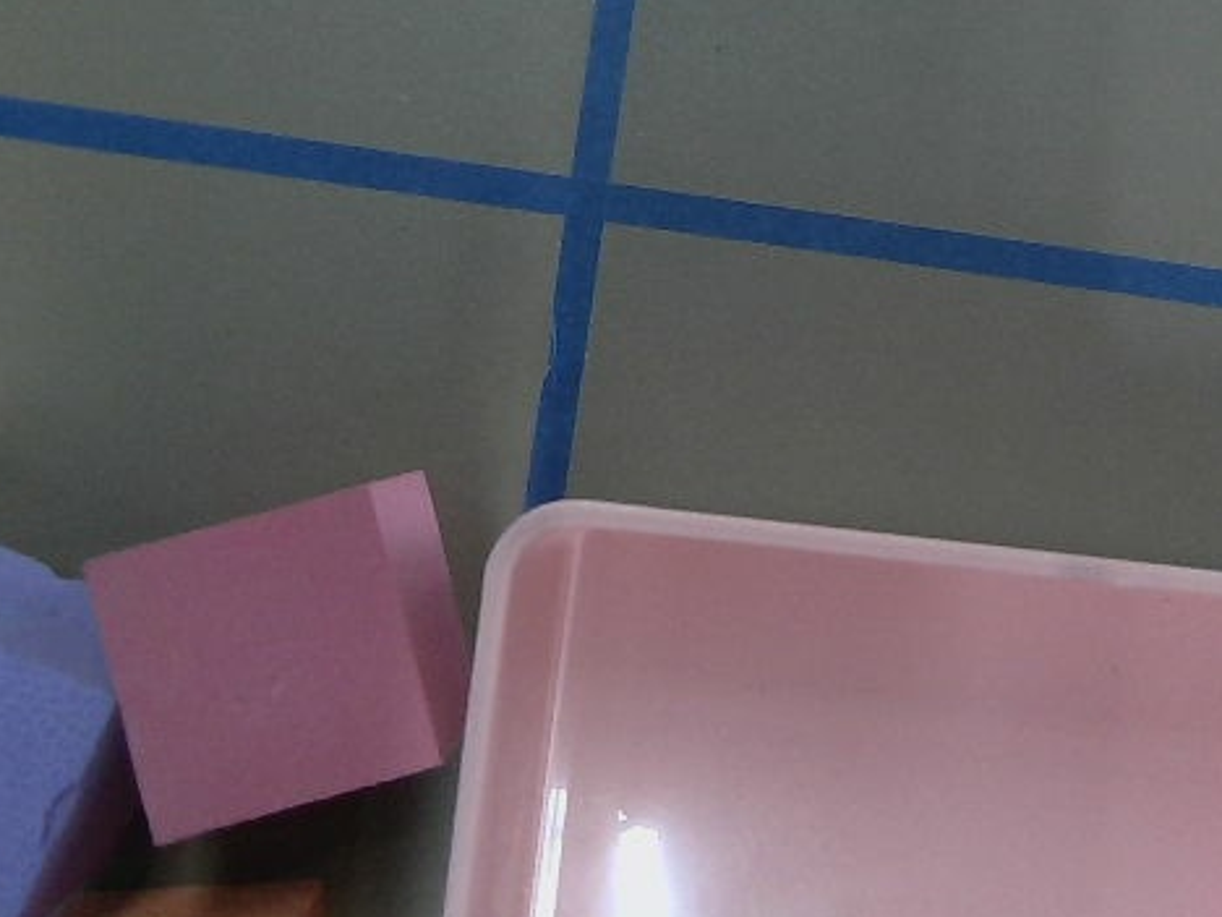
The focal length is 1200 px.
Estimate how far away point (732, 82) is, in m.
0.312
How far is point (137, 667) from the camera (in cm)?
24.6
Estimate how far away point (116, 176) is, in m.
0.302
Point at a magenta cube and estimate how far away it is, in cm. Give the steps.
Location: (283, 646)
Opposite edges: (121, 703), (456, 611)
Apparent span = sqrt((456 - 121)^2 + (703 - 611)^2) = 347 px
Physical span ≈ 7.4 cm
Distance = focal length * physical span / apparent span = 1200 * 7.4 / 347 = 25.6 cm
